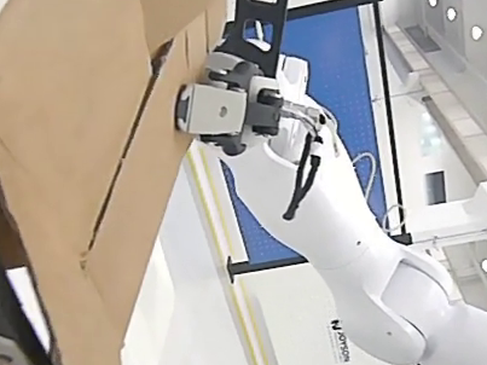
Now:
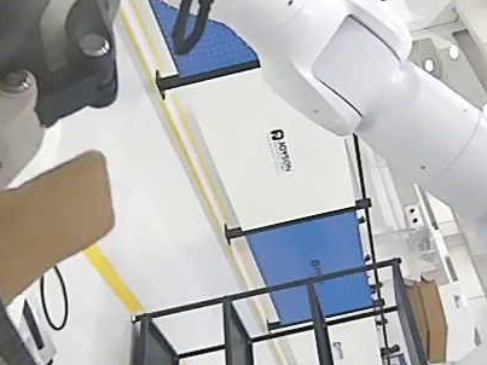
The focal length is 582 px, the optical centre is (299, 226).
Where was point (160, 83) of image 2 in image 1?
[230, 268]
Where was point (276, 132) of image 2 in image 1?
[336, 321]
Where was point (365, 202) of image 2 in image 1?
out of view
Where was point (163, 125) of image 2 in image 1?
[229, 307]
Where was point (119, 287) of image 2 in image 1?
out of view
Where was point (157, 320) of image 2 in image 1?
out of view
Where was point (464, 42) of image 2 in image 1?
out of view
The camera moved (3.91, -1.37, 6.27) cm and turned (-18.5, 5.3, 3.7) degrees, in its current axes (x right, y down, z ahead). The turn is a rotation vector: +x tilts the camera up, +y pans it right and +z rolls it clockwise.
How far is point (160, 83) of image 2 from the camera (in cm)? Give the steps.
In image 1: (230, 268)
Lens distortion: small
Corrected for the turn = (230, 268) rotated by (18.5, -5.3, -3.7) degrees = (168, 83)
Parallax in x = 168 - 160 = 8 px, too small to triangulate
Depth by eye: about 349.4 cm
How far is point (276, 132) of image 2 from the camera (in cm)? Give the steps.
In image 1: (336, 321)
Lens distortion: small
Corrected for the turn = (336, 321) rotated by (18.5, -5.3, -3.7) degrees = (282, 131)
Parallax in x = 282 - 276 = 6 px, too small to triangulate
Depth by eye: about 386.1 cm
